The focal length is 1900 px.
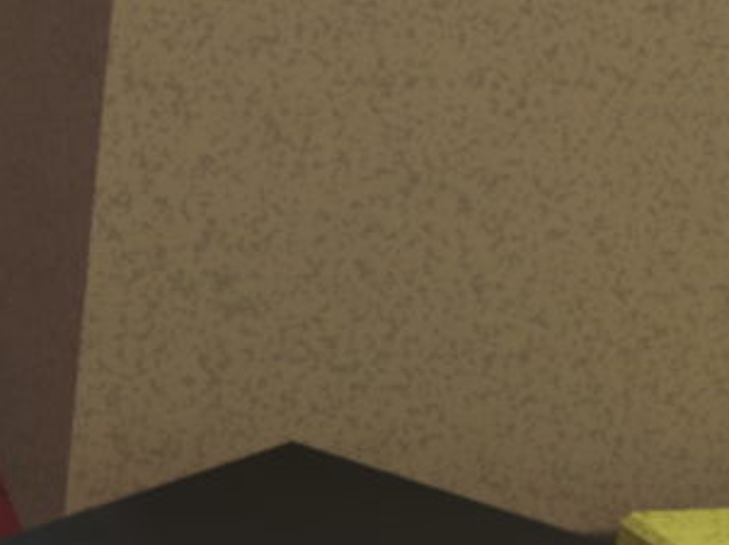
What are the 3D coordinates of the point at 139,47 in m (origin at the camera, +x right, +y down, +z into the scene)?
(-0.044, -0.044, 0.370)

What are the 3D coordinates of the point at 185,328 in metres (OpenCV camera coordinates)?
(-0.037, 0.011, 0.388)

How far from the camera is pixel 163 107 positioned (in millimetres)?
375

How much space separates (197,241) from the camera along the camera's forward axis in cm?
38.4

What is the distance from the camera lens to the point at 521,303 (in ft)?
1.347

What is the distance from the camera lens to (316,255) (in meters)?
0.393

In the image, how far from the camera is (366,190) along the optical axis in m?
0.393

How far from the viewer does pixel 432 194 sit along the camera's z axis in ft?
1.305

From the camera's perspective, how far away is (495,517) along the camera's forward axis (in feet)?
1.177

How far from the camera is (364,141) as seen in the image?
390mm

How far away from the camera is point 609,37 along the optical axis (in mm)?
402

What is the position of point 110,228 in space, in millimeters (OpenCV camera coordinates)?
(-51, -9, 378)
